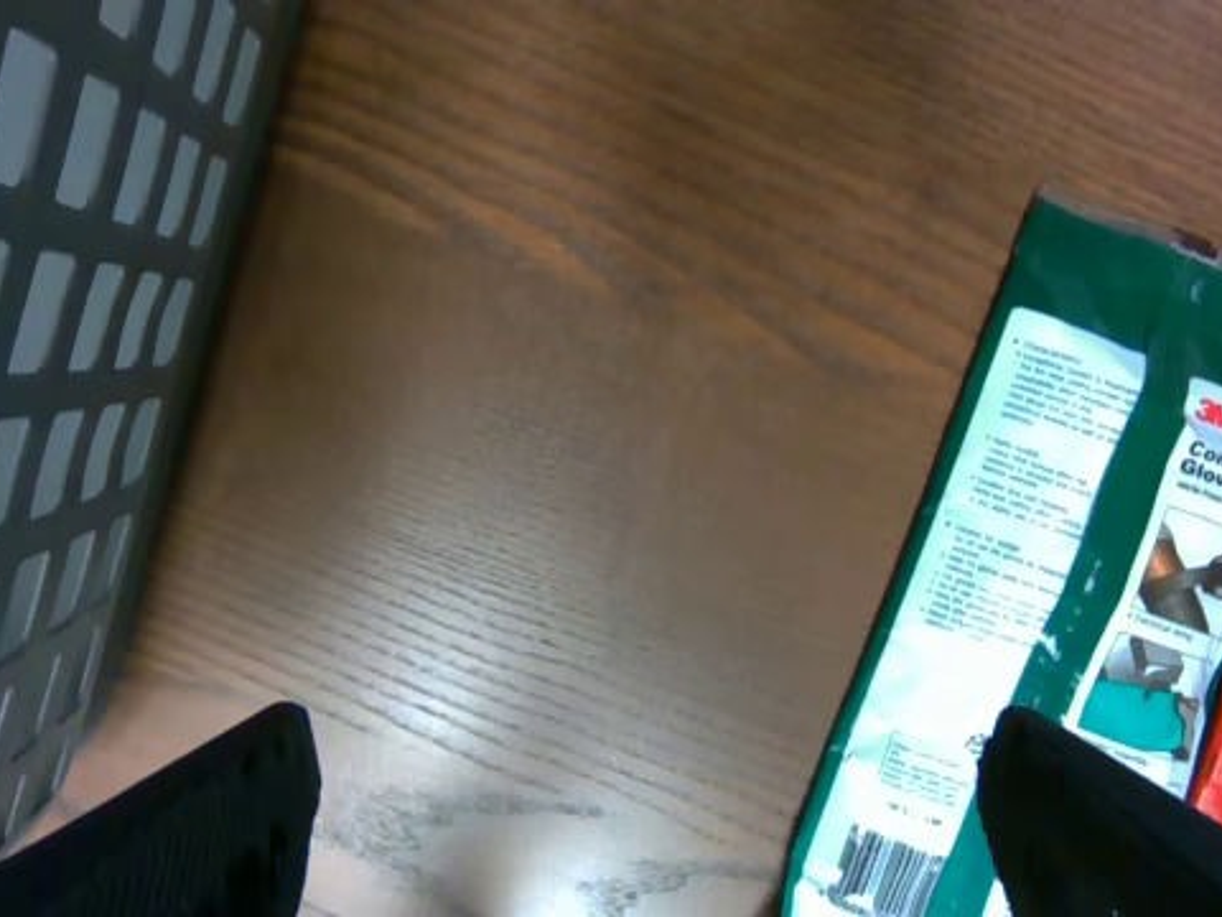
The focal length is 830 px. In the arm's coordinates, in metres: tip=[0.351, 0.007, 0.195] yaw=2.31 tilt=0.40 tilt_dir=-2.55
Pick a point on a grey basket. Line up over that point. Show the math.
Grey basket: pixel (44, 126)
Going straight down, the gripper lands at: (605, 515)
Offset right in the image ~ -0.107 m
Offset up in the image ~ 0.091 m
Image right, in the arm's axes = (cos(yaw), sin(yaw)) = (cos(2.31), sin(2.31)) = (-0.674, 0.739)
Image up, in the arm's axes = (-sin(yaw), cos(yaw)) = (-0.739, -0.674)
Move = offset right * image right + offset up * image up = -0.107 * (-0.674, 0.739) + 0.091 * (-0.739, -0.674) = (0.005, -0.140) m
Target = tip + move = (0.351, 0.007) + (0.005, -0.140) = (0.356, -0.133) m
Length of the move = sqrt(0.005**2 + (-0.140)**2) = 0.140 m
Lined up to begin with (within 0.02 m)? 0.140 >= 0.02, so no
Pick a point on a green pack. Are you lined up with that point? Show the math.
Green pack: pixel (1154, 393)
Going straight down, the gripper lands at: (605, 515)
Offset right in the image ~ 0.193 m
Offset up in the image ~ 0.047 m
Image right, in the arm's axes = (cos(yaw), sin(yaw)) = (cos(2.31), sin(2.31)) = (-0.674, 0.739)
Image up, in the arm's axes = (-sin(yaw), cos(yaw)) = (-0.739, -0.674)
Move = offset right * image right + offset up * image up = 0.193 * (-0.674, 0.739) + 0.047 * (-0.739, -0.674) = (-0.165, 0.111) m
Target = tip + move = (0.351, 0.007) + (-0.165, 0.111) = (0.186, 0.118) m
Length of the move = sqrt((-0.165)**2 + 0.111**2) = 0.199 m
Lined up (within 0.02 m)? 0.199 >= 0.02, so no
